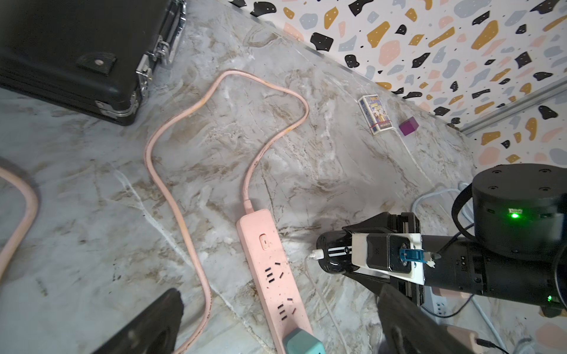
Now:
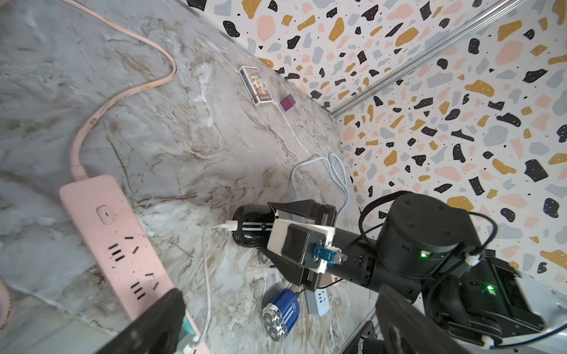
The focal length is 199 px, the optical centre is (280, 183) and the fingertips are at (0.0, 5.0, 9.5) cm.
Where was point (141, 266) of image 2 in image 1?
[285, 291]
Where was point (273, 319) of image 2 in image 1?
out of view
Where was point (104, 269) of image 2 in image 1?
[262, 288]
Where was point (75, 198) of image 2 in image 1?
[248, 227]
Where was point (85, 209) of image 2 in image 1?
[253, 236]
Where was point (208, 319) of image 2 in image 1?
[328, 352]
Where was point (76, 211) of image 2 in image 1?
[248, 237]
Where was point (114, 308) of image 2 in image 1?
[261, 320]
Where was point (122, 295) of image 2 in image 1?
[272, 313]
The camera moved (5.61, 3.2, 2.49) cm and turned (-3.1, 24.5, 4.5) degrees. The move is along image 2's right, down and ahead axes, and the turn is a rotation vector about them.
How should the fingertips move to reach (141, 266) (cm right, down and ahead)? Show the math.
Match in image 1: (285, 291)
Lens distortion: small
Corrected for the turn = (285, 291) rotated by (3.1, -24.5, -4.5) degrees = (205, 288)
Parallax in x = 205 - 141 = 64 px
Pixels from centre = 205 - 280 = -75 px
Depth = (focal length × move right - pixels from centre × move ahead) / parallax = (199 × 5.61 - (-75) × 2.49) / 64 = (1116.39 - (-186.75)) / 64 = 1303.14 / 64 = 20.4 cm
Right of the camera ≈ -14.2 cm
Down from the camera ≈ 8.0 cm
From the fingertips = (right, down, depth) - fingertips = (-14.2, 8.0, 20.4) - (0.0, 5.0, 9.5) = (-14.2, 3.0, 10.9) cm
Between the fingers? no
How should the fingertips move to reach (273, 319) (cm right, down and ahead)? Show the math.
Match in image 1: out of view, so can't triangulate
Depth by eye ≈ 30.9 cm
Right of the camera ≈ -1.1 cm
Down from the camera ≈ 19.6 cm
From the fingertips = (right, down, depth) - fingertips = (-1.1, 19.6, 30.9) - (0.0, 5.0, 9.5) = (-1.1, 14.6, 21.4) cm
Between the fingers? no
